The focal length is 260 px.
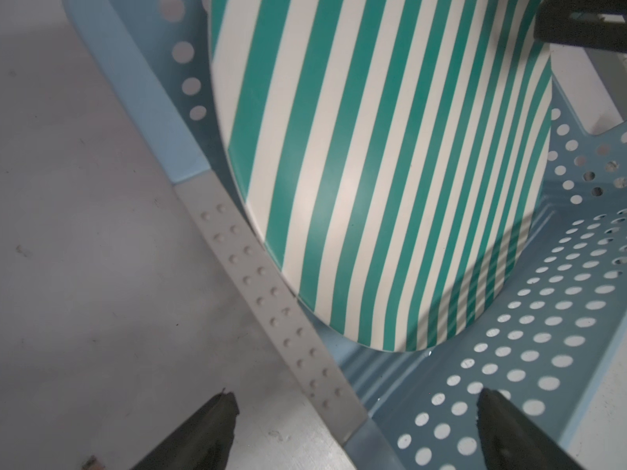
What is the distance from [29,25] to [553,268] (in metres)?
0.360

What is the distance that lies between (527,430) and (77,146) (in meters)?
0.222

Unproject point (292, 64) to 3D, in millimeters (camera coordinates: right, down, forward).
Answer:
(-7, -61, 104)

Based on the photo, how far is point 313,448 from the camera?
145 millimetres

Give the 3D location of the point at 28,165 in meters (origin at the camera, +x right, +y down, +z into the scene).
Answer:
(-0.138, -0.031, 0.141)

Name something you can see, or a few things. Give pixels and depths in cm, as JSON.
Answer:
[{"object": "basket wall", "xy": [549, 345], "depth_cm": 13.9}, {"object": "plate", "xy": [386, 183], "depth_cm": 14.0}]

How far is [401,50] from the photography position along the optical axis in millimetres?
128

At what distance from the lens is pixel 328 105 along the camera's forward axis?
4.56 inches

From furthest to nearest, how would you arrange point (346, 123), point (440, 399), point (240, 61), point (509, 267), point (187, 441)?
point (509, 267) > point (440, 399) > point (346, 123) > point (240, 61) > point (187, 441)

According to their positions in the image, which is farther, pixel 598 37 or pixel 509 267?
pixel 509 267

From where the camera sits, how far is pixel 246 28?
9.4 cm

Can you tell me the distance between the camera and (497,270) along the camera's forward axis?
7.87 inches

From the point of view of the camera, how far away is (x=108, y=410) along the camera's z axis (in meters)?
0.125

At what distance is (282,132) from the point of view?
10.8 cm

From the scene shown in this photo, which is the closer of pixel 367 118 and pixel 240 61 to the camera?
pixel 240 61

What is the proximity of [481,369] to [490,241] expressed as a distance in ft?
0.303

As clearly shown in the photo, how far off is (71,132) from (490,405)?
0.731 feet

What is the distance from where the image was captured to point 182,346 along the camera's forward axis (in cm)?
13.9
